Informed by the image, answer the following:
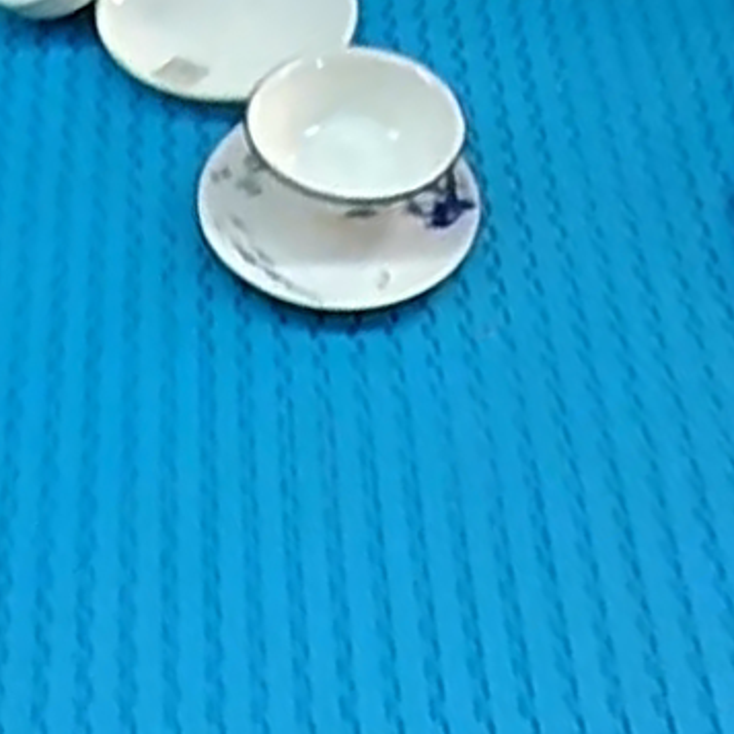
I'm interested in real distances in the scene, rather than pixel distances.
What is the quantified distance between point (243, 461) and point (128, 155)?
0.702ft

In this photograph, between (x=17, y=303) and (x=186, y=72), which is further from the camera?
(x=186, y=72)

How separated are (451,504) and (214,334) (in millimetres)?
152

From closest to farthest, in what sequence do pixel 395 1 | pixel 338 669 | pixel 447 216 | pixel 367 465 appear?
1. pixel 338 669
2. pixel 367 465
3. pixel 447 216
4. pixel 395 1

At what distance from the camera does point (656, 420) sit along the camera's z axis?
0.735m

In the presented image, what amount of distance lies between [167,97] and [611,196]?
0.851 feet

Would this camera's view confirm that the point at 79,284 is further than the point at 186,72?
No

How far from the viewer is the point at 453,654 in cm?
64.8

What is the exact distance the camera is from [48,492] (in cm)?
67.7

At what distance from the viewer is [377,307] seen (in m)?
0.751

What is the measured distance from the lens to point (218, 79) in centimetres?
82.6

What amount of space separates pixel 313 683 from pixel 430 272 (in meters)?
0.238

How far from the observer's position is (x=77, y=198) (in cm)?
78.4

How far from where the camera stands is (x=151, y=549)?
26.07 inches

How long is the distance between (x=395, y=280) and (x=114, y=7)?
24.6 centimetres

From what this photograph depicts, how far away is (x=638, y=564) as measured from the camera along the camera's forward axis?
2.248 feet

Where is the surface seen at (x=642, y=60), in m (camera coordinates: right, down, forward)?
(0.162, -0.183, 0.878)

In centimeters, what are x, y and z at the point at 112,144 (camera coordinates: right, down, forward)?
(-14.7, -12.8, 80.6)

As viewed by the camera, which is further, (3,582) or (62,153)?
(62,153)

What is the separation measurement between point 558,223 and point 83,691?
37.1 centimetres

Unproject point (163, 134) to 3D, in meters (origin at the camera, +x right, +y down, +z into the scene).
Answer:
(-0.117, -0.135, 0.812)

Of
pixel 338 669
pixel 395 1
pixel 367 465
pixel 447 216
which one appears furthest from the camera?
pixel 395 1

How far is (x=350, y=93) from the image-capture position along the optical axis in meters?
0.777
